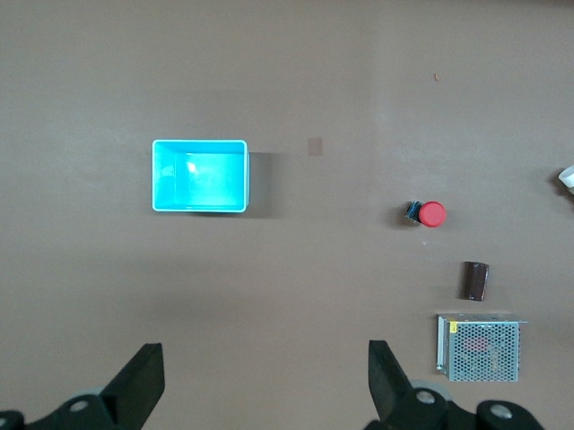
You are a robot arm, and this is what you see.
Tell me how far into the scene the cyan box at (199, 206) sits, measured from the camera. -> Roughly 56.9 cm
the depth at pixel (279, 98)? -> Roughly 58.3 cm
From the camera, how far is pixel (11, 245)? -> Roughly 60.9 cm
